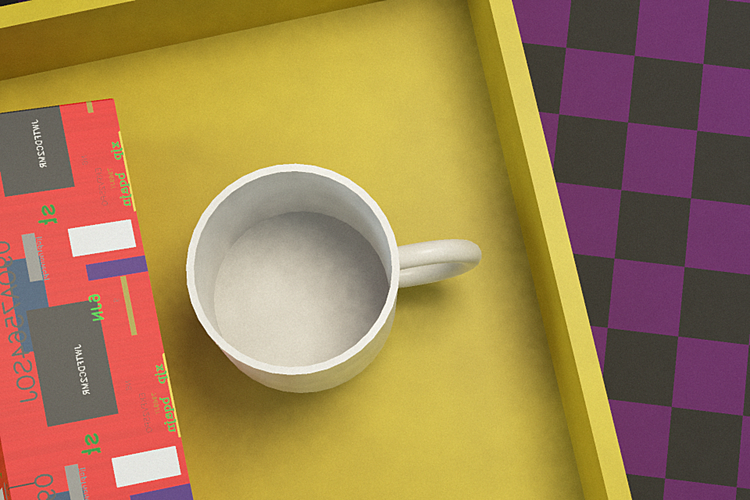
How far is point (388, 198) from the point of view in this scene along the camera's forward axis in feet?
2.512

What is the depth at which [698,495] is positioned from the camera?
0.747m

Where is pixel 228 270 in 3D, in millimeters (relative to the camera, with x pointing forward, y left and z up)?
(756, 67, -9)

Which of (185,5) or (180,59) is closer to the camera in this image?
(185,5)

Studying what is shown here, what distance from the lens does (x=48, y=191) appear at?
0.688 m

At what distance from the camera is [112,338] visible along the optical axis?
68.2 cm

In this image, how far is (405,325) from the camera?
2.480ft

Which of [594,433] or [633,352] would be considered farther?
[633,352]

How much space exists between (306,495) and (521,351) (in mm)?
117

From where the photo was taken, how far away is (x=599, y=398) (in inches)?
26.72

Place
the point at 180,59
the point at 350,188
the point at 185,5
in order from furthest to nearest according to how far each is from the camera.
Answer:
the point at 180,59 > the point at 185,5 > the point at 350,188

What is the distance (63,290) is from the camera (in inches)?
26.82

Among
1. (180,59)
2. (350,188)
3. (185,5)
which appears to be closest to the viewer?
(350,188)

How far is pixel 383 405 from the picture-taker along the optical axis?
750mm

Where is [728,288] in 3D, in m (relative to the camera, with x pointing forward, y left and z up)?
(0.762, -0.162, -0.018)

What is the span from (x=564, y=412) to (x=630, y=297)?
2.42 inches

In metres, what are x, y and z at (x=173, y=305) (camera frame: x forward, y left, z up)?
(0.757, 0.092, -0.025)

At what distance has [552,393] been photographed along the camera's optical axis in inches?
29.57

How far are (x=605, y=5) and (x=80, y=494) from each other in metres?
0.333

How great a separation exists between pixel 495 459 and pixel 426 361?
0.177 feet

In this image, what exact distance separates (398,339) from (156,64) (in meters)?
0.171
